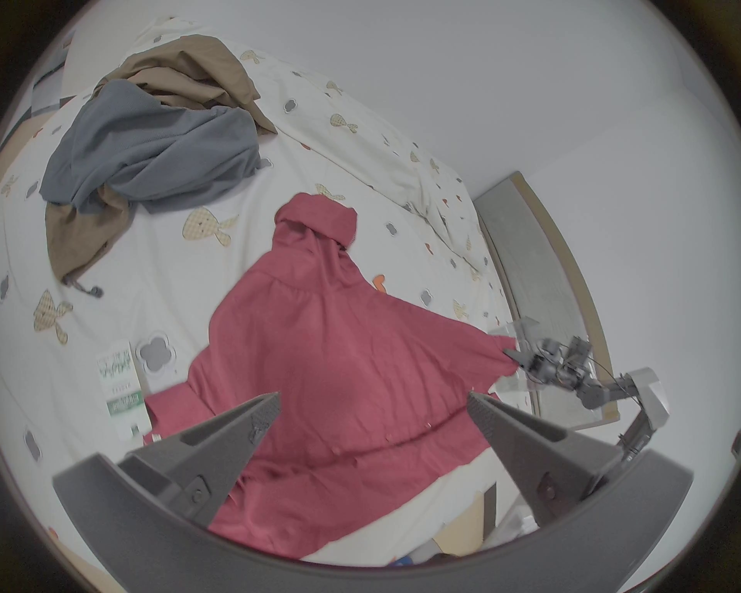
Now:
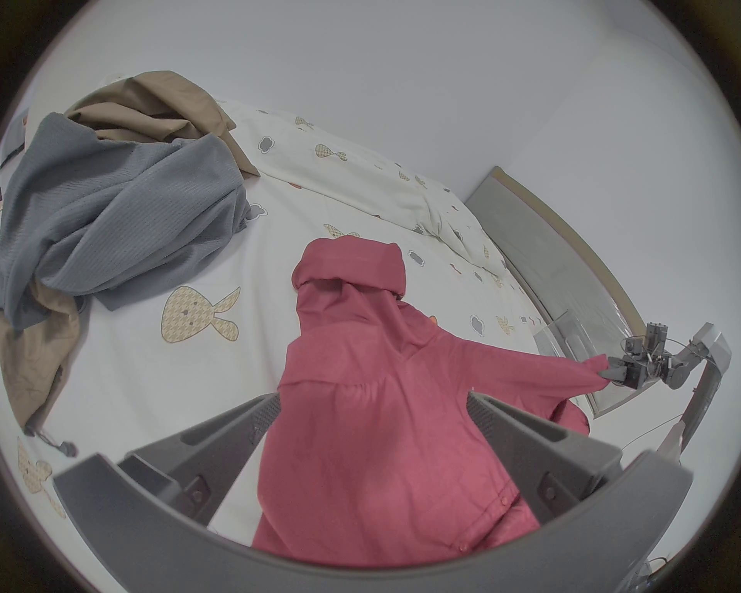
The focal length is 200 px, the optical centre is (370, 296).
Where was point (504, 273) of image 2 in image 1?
[484, 269]
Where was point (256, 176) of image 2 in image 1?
[274, 133]
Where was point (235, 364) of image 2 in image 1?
[223, 259]
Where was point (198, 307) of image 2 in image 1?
[209, 222]
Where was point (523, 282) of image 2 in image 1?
[506, 287]
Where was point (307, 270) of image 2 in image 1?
[284, 212]
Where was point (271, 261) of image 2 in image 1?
[265, 203]
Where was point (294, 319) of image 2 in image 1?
[269, 243]
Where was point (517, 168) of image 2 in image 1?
[538, 179]
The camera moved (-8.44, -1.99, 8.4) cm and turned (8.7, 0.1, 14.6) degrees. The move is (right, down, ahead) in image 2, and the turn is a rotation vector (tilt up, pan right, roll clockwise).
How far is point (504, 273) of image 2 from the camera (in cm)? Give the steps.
In image 1: (484, 269)
Lens distortion: too large to triangulate
Depth by eye ≈ 67.9 cm
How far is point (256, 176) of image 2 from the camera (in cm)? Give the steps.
In image 1: (274, 133)
Lens distortion: too large to triangulate
Depth by eye ≈ 32.7 cm
